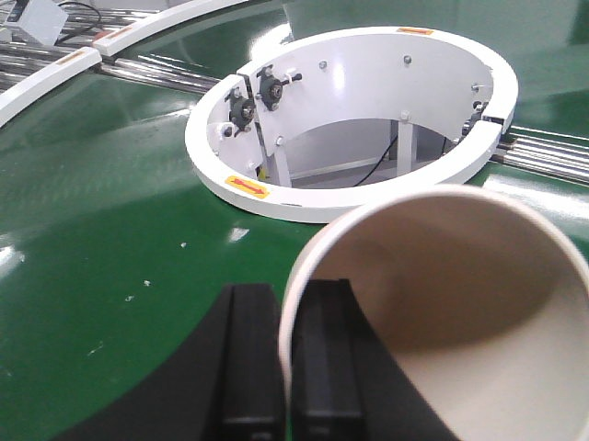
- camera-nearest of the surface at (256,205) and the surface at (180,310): The surface at (180,310).
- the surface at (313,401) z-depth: 7.9cm.
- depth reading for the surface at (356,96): 113.6cm.
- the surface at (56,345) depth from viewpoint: 57.0cm.
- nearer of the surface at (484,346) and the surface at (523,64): The surface at (484,346).
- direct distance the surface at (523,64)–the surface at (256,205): 63.4cm.
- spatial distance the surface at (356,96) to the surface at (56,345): 85.4cm.
